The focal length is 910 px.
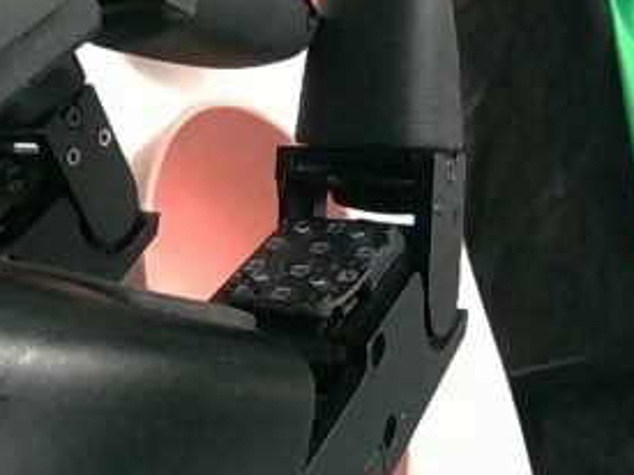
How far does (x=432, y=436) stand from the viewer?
44.7 centimetres

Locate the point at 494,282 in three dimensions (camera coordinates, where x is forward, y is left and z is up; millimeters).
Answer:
(999, -193, -48)

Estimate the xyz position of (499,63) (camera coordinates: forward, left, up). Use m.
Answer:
(1.048, -0.213, 0.204)

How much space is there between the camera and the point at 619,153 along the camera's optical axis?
954 millimetres

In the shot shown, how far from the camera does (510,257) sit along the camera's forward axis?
994 mm

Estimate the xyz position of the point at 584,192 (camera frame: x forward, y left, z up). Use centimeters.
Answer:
(96.5, -28.5, 4.8)

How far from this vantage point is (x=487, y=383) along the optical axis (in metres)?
0.555

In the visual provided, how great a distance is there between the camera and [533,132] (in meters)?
1.008

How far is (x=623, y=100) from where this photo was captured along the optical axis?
0.963 metres

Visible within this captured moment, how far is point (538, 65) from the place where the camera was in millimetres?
1022

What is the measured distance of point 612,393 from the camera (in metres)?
0.918

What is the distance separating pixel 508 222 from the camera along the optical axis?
3.291 feet
